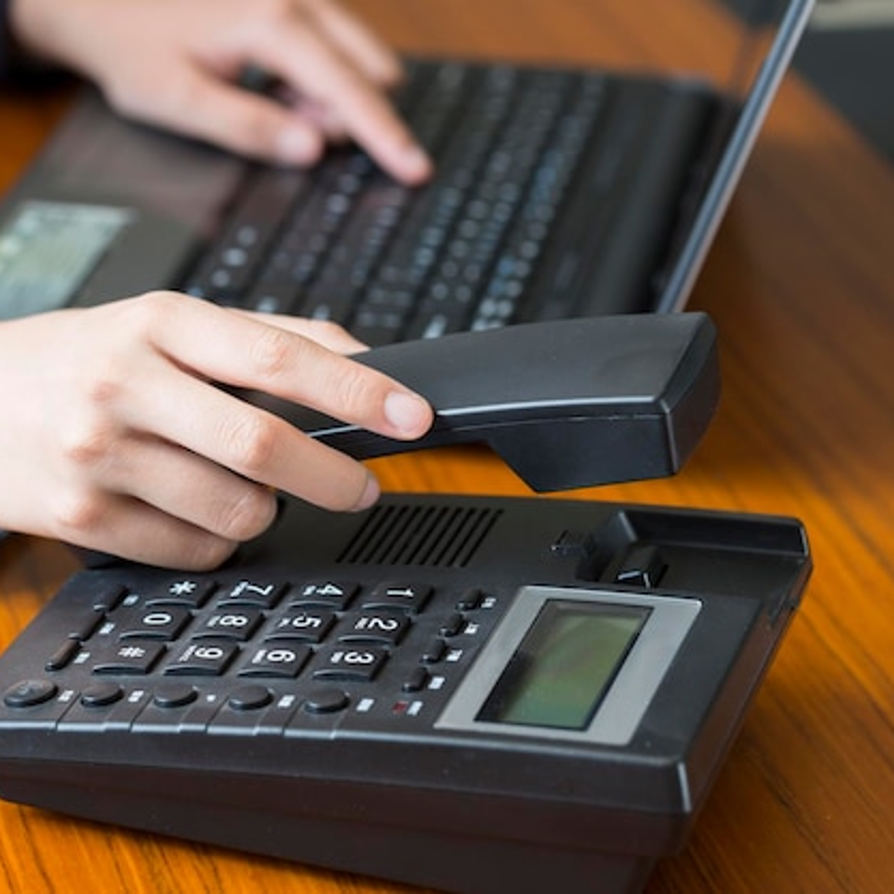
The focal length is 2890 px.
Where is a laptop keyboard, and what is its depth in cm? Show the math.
Pixel: (426, 225)
Edges: (195, 294), (640, 105)
Size in the image = √((640 − 195)² + (294 − 105)²) = 483 px
Physical size ≈ 16.5 cm
Depth = focal length × physical size ÷ size in the image = 2890 × 16.5 ÷ 483 = 98.7 cm
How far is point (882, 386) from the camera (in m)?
0.931
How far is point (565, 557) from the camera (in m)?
0.763
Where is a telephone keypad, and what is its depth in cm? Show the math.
Pixel: (257, 653)
Edges: (13, 687), (488, 627)
Size in the image = √((488 − 13)² + (687 − 627)²) = 479 px
Physical size ≈ 12.3 cm
Depth = focal length × physical size ÷ size in the image = 2890 × 12.3 ÷ 479 = 74.2 cm
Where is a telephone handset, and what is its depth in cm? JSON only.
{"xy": [516, 403], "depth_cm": 74.6}
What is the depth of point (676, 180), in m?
1.009
